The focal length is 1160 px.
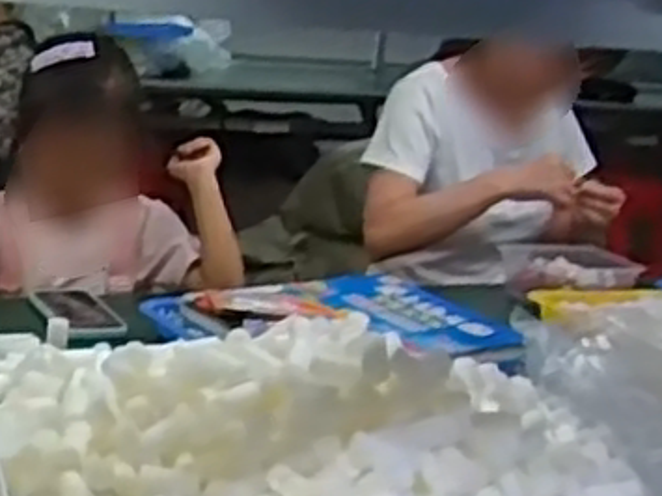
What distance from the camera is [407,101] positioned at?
1811 millimetres

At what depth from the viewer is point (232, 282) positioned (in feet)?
4.700

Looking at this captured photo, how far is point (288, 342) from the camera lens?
97.4 centimetres

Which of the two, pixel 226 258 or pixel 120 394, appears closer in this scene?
pixel 120 394

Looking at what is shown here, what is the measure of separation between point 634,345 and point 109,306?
1.916ft

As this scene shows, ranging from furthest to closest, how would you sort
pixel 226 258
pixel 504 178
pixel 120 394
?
1. pixel 504 178
2. pixel 226 258
3. pixel 120 394

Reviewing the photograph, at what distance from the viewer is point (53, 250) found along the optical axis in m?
1.383

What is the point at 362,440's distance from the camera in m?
0.848

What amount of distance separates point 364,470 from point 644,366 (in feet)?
1.876

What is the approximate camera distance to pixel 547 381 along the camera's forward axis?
1.234 m

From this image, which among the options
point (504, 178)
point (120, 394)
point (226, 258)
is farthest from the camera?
point (504, 178)

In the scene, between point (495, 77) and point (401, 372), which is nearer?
point (401, 372)

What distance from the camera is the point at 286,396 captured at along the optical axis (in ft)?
2.895

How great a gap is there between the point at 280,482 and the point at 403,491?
0.273 feet

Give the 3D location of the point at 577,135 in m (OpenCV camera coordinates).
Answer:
(0.383, -0.182, 1.932)

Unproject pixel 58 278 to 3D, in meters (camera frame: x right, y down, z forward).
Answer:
(-0.331, 0.039, 1.395)

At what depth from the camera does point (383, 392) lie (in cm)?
90.3

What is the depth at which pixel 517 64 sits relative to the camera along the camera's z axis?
5.727 feet

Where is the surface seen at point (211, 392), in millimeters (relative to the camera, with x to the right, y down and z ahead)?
(-92, 111, 900)

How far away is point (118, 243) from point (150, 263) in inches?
2.19

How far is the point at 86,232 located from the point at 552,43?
731 millimetres

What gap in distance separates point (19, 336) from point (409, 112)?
0.851 metres
